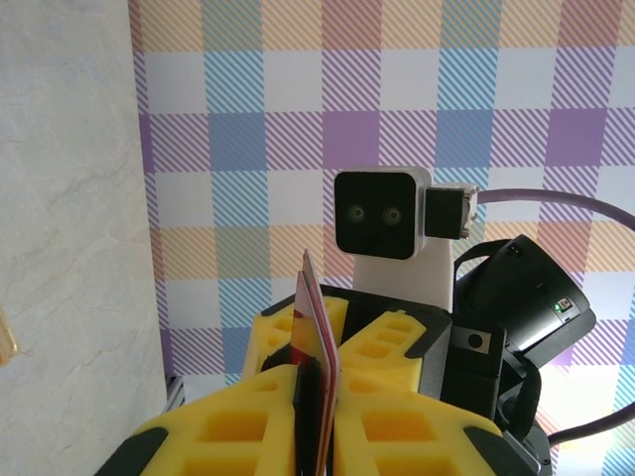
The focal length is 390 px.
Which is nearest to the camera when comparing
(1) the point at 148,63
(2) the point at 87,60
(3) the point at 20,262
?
(3) the point at 20,262

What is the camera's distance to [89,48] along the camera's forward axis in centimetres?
40.3

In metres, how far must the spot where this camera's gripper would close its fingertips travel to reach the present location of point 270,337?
0.04

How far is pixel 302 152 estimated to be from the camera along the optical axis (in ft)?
2.01

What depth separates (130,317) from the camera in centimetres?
48.8

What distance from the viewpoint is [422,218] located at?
17.7 cm

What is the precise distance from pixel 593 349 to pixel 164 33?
896 mm

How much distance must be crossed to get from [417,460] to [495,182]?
65.4 cm

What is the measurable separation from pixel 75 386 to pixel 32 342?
0.269ft

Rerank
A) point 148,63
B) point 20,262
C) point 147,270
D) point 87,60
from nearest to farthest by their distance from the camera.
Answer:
point 20,262 → point 87,60 → point 147,270 → point 148,63

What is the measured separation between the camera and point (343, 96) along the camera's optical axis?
0.59 meters

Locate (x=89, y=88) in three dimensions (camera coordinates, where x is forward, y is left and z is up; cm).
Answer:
(40.2, 23.1, 15.7)

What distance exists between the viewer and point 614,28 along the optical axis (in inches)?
23.22

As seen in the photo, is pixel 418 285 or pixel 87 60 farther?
pixel 87 60

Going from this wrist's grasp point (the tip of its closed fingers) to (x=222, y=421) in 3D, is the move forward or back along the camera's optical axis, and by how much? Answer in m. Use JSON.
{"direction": "back", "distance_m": 0.024}

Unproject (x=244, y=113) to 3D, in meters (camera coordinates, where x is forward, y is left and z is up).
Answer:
(0.598, 0.103, 0.193)

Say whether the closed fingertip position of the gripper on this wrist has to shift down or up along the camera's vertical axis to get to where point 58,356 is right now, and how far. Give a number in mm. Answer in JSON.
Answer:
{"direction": "down", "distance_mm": 69}

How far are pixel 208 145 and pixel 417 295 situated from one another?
0.50 metres

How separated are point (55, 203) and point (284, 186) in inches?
13.36

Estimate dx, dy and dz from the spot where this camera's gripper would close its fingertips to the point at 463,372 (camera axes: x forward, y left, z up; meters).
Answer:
(0.079, -0.067, -0.024)

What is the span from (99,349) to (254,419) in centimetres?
41.6

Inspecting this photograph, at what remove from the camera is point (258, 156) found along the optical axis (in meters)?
0.61

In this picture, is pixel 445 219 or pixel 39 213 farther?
pixel 39 213

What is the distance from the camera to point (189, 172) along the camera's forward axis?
2.015 ft

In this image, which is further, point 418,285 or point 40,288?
point 40,288

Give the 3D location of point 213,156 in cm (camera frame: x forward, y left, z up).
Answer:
(61.0, 15.4, 13.0)

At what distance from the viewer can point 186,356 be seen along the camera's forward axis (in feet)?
2.24
